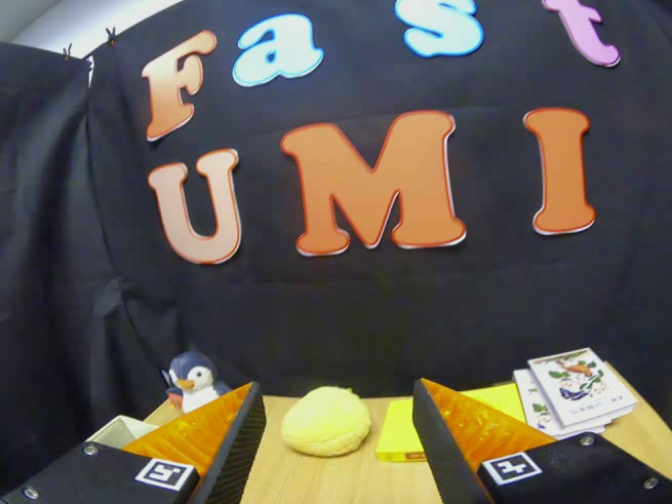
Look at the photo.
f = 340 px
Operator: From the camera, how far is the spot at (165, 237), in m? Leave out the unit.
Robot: 0.87
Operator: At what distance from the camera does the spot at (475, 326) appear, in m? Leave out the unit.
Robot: 0.67
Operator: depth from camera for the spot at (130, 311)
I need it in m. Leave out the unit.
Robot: 0.93
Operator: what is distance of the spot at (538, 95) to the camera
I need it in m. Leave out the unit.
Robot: 0.51
